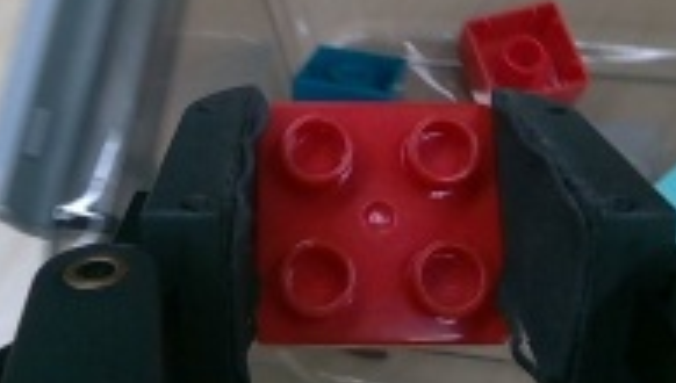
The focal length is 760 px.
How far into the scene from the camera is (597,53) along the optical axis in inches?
10.57

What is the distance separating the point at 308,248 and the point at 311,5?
0.199 m

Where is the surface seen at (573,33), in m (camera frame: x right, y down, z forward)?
(0.085, -0.058, 0.273)

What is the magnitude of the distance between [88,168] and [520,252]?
0.074 metres

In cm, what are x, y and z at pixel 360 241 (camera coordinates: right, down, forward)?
(0.3, 0.7, 10.4)

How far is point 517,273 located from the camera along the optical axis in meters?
0.096

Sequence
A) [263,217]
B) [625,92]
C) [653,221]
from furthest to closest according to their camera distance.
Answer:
1. [625,92]
2. [263,217]
3. [653,221]

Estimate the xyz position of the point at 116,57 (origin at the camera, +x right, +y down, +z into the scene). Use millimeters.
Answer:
(-42, -25, 139)

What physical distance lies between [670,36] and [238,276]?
0.236m

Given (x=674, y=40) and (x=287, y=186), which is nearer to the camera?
(x=287, y=186)

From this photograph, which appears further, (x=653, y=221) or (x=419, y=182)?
(x=419, y=182)

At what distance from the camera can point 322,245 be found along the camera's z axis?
9.9 centimetres

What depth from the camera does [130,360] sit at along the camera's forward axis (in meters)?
0.062

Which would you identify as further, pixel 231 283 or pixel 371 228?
pixel 371 228

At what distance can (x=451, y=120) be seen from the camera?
4.28 inches

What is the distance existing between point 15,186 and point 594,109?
0.194 meters

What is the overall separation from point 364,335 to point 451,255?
0.016m

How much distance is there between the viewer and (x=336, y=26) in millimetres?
278

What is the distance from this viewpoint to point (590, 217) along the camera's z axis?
77 mm

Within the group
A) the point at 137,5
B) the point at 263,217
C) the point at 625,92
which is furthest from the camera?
the point at 625,92

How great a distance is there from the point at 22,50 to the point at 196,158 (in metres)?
0.079

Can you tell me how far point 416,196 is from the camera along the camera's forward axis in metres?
0.107

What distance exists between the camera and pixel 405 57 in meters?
0.271
